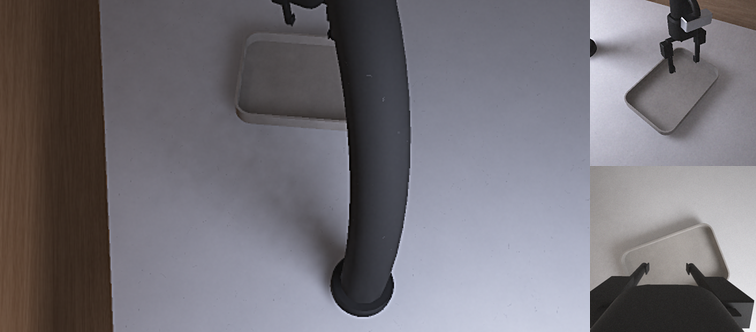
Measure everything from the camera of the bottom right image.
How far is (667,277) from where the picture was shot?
254mm

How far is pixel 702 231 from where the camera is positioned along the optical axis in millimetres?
274

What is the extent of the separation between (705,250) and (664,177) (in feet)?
0.872

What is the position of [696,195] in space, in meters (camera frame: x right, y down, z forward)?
(0.076, -0.170, 0.282)

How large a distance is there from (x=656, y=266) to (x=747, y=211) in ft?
1.136

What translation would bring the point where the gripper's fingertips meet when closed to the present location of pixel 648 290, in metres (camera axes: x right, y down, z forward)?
(-0.001, -0.012, -0.111)

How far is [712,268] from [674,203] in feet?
0.767

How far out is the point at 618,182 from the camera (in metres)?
0.259

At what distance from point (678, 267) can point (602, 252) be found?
0.751ft

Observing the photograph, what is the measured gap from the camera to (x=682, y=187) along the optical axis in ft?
0.915

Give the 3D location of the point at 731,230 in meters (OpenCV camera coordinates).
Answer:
(0.186, -0.059, 0.287)

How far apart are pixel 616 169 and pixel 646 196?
0.127m

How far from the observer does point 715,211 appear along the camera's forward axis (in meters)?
0.285

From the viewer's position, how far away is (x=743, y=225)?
0.292 metres

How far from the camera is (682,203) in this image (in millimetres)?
276

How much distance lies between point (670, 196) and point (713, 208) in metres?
0.143

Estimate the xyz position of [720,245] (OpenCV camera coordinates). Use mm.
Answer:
(149, -10, 280)

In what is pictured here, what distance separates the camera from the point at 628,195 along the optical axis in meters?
0.260

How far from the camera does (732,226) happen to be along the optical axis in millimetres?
288
